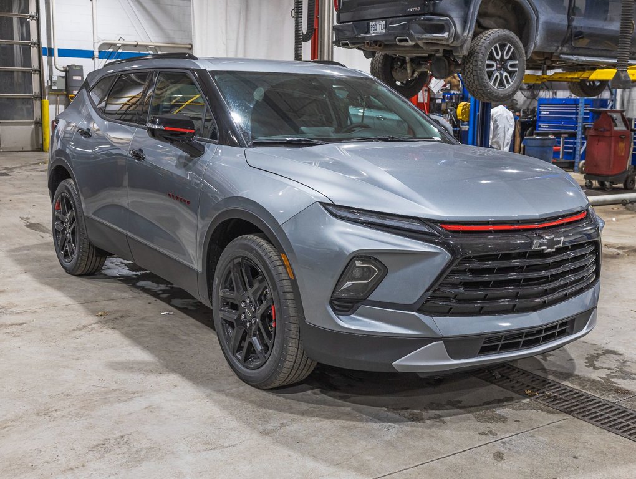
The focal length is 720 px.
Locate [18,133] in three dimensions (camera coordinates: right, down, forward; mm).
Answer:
(-7181, -2533, 17359)

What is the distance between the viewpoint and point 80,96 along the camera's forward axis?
5523mm

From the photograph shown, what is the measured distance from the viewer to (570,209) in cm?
330

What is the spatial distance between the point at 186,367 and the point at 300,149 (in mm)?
1278

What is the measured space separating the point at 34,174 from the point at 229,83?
964 cm

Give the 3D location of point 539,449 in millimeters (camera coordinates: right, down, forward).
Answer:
(904, 861, 2963)

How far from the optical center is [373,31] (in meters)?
8.20

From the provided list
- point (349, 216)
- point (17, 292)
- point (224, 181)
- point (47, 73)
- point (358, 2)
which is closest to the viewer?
point (349, 216)

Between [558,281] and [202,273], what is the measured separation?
1.78 metres

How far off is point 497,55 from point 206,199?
5.38m

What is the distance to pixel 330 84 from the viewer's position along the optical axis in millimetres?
4324

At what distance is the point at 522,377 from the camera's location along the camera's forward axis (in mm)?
3787

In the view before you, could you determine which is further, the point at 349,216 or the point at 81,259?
the point at 81,259

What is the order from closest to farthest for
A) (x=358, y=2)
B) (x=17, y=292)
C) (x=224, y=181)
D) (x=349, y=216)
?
(x=349, y=216), (x=224, y=181), (x=17, y=292), (x=358, y=2)

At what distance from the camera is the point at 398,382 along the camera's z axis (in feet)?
12.0

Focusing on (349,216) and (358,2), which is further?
(358,2)

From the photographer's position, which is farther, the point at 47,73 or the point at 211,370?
the point at 47,73

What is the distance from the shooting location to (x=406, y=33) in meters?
7.76

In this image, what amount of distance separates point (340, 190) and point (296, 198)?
20cm

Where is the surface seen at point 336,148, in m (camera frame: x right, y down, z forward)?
(0.09, -0.46, 3.65)

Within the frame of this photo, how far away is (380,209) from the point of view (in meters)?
2.98

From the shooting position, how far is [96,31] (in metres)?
17.3

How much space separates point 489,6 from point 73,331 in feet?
19.6
